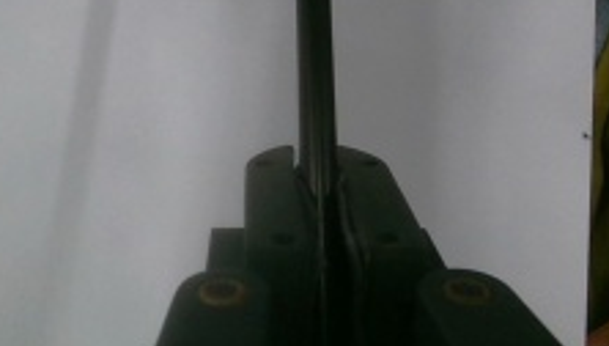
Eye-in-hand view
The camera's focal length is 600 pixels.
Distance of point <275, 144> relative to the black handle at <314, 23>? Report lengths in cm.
about 6.0 cm

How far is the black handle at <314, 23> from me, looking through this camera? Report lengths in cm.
about 10.8 cm

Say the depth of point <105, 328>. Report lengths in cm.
about 14.4 cm

